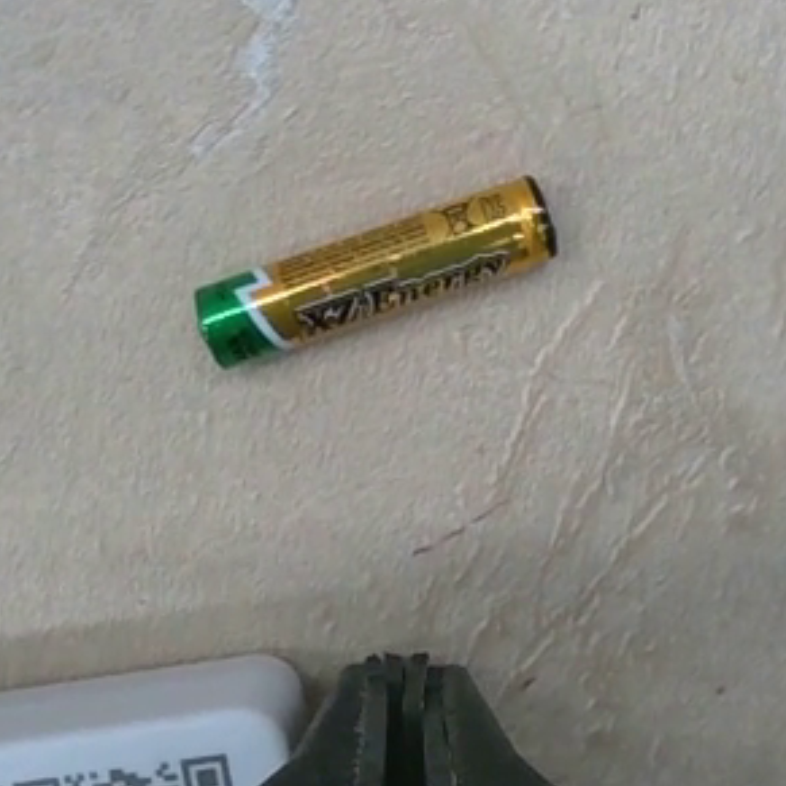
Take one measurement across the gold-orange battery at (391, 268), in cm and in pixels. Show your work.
True span ≈ 4.2 cm
Endpoints: (204, 332), (550, 215)
Apparent span = √((550 − 204)² + (332 − 215)²) = 365 px
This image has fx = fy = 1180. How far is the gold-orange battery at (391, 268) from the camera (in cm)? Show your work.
Depth = focal length × true span ÷ apparent span = 1180 × 4.2 ÷ 365 = 13.6 cm
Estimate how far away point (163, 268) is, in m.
0.144
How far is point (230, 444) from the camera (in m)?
0.148
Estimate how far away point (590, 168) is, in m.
0.142
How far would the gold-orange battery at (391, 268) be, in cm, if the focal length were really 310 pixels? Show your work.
Depth = focal length × true span ÷ apparent span = 310 × 4.2 ÷ 365 = 3.6 cm
